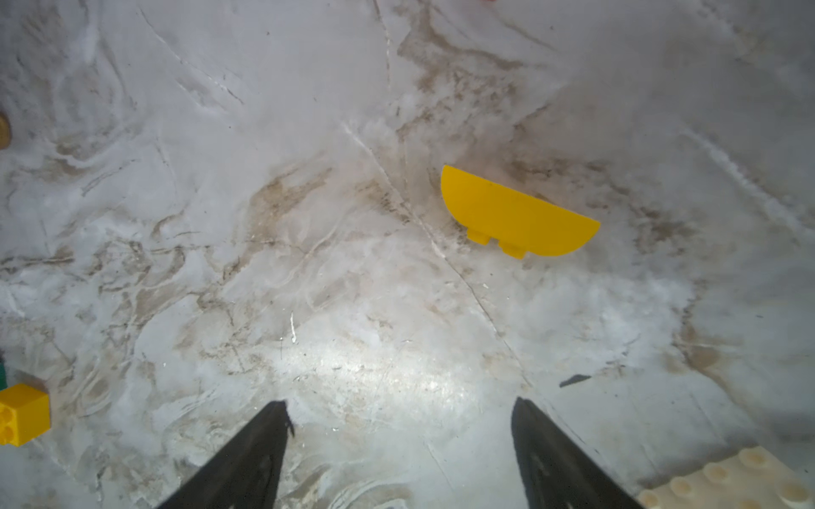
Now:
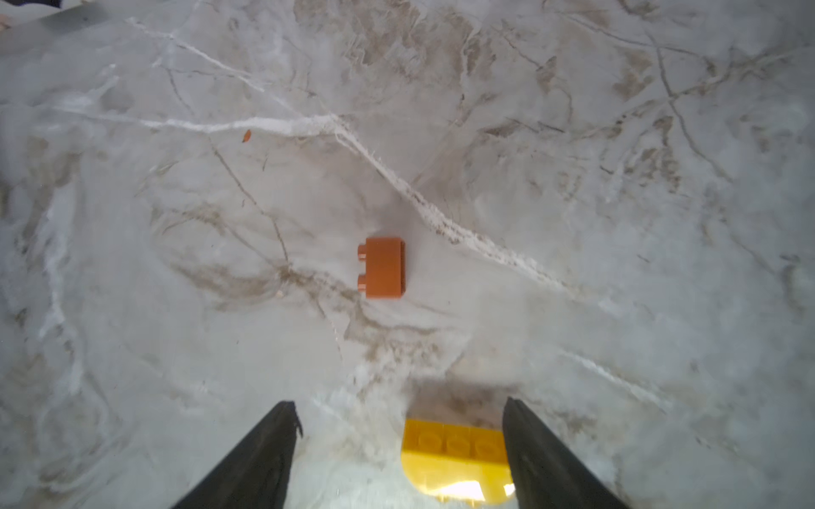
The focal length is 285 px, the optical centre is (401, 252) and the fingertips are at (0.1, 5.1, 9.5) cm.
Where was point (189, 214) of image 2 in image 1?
out of view
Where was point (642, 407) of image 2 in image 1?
[769, 230]
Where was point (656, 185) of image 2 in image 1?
out of view
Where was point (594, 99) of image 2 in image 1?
out of view
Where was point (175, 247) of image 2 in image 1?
out of view
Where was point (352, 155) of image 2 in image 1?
out of view
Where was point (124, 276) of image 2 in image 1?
out of view
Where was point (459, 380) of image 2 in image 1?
[529, 139]
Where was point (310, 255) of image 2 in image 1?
out of view
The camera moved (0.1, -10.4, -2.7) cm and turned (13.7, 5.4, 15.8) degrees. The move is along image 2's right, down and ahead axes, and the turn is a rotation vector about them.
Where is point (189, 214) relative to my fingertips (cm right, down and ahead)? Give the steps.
Same point in image 1: out of view, so can't triangulate
Depth by eye ≈ 20.2 cm
Right of the camera ≈ -15.1 cm
Down from the camera ≈ -2.5 cm
From the fingertips = (right, down, depth) - fingertips = (-15.1, -2.5, 20.2) - (0.1, 5.1, 9.5) = (-15.2, -7.6, 10.7) cm
Between the fingers? no
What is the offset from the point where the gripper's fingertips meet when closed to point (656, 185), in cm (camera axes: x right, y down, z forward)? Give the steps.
Same point in image 1: out of view, so can't triangulate
Depth by eye ≈ 17.3 cm
Right of the camera ≈ 15.5 cm
Down from the camera ≈ -3.8 cm
From the fingertips = (right, down, depth) - fingertips = (15.5, -3.8, 17.3) - (0.1, 5.1, 9.5) = (15.4, -8.9, 7.8) cm
Between the fingers? no
